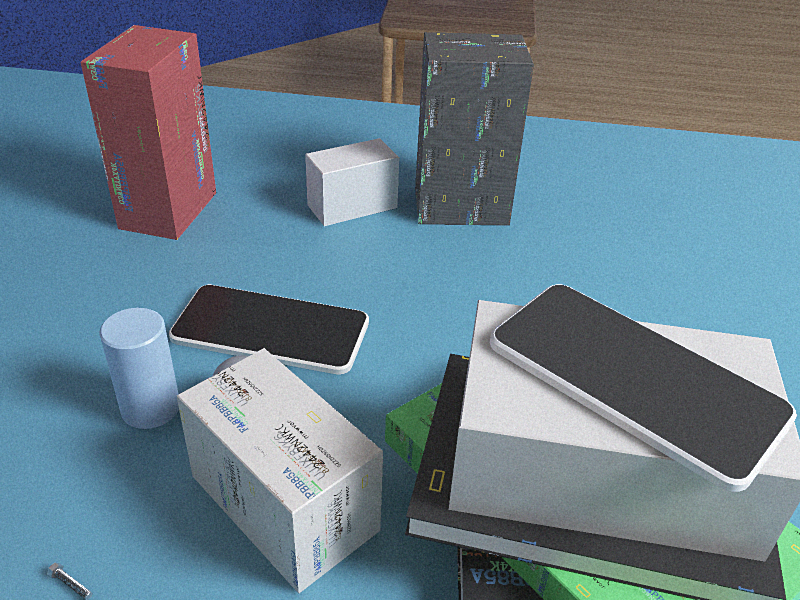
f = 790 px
1. i need the depth for the box at (152, 129)
Measure in mm. Tell me briefly.
Roughly 679 mm from the viewpoint.
2. Okay, the point at (448, 194) versus the cylinder at (140, 367): which one's closer to the camera? Tell me briefly.
Going with the cylinder at (140, 367).
3. The point at (511, 468) — depth? Measure in mm. Tell me briefly.
Looks like 407 mm.
